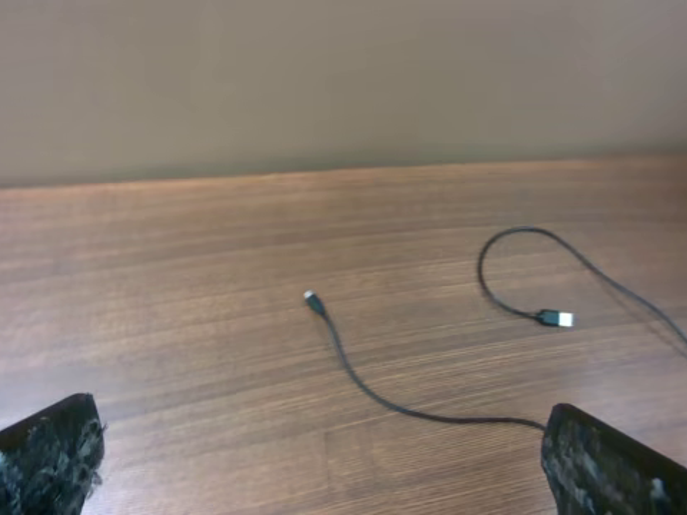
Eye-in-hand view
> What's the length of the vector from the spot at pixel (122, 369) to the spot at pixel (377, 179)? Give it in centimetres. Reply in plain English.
The actual distance between the spot at pixel (122, 369) and the spot at pixel (377, 179) is close to 32.8cm.
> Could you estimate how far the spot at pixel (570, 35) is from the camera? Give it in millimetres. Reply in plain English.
The spot at pixel (570, 35) sits 471mm from the camera.
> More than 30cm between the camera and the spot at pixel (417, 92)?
yes
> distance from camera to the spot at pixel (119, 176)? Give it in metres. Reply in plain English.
Looking through the camera, the spot at pixel (119, 176) is about 0.488m away.
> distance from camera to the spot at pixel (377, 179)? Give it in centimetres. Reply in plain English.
Relative to the camera, the spot at pixel (377, 179) sits at a depth of 53.5cm.
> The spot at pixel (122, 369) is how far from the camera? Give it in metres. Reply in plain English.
The depth of the spot at pixel (122, 369) is 0.368m.
